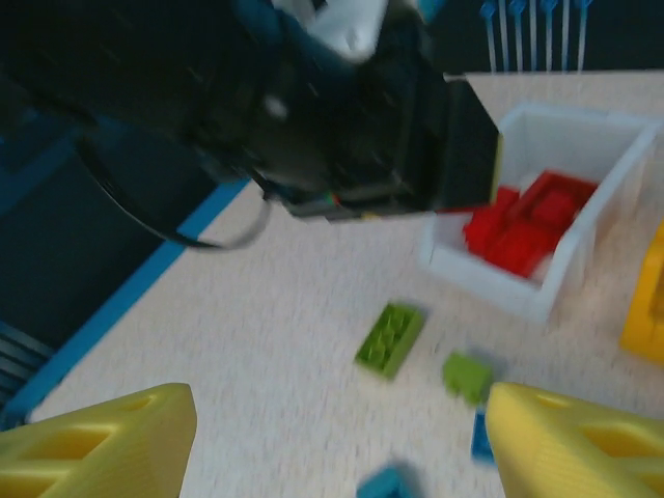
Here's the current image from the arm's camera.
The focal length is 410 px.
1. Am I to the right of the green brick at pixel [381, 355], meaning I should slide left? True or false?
False.
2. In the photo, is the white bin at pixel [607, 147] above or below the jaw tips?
Above.
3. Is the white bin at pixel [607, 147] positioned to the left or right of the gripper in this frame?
Right.
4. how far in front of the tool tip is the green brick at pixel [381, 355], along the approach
7.9 in.
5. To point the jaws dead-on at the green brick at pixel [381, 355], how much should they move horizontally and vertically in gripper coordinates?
1.5 in right; 6.1 in down.
